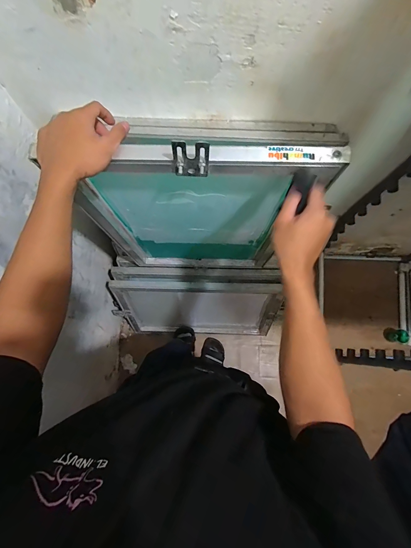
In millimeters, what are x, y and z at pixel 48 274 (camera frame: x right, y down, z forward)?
(-202, 0, 356)

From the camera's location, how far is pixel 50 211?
0.355 meters

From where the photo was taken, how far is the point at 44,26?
1.559ft

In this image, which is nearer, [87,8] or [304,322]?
[304,322]

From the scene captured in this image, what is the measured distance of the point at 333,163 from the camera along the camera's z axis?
400 millimetres

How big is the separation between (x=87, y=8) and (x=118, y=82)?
150 mm

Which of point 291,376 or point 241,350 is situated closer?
point 291,376

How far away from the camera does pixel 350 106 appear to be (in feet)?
1.968

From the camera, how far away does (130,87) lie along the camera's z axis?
603mm

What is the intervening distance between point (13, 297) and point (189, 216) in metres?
0.424

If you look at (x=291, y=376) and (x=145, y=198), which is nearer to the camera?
(x=291, y=376)

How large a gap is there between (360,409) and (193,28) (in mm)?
1501

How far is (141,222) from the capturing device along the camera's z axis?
2.331ft

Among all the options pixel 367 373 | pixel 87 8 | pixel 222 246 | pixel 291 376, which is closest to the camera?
pixel 291 376

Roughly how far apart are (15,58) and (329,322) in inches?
59.20

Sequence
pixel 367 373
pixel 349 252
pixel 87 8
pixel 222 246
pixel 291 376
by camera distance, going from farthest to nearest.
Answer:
1. pixel 349 252
2. pixel 367 373
3. pixel 222 246
4. pixel 87 8
5. pixel 291 376

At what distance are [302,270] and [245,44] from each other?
0.412 m

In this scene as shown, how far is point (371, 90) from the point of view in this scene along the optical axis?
0.562 metres

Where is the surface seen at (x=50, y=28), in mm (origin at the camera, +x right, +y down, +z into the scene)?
(-268, -425, 478)

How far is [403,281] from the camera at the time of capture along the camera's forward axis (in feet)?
4.598

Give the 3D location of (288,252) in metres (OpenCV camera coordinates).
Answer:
(0.122, -0.032, 0.405)

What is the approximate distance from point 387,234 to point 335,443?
1.245 meters

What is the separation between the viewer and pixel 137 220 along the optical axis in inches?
27.53
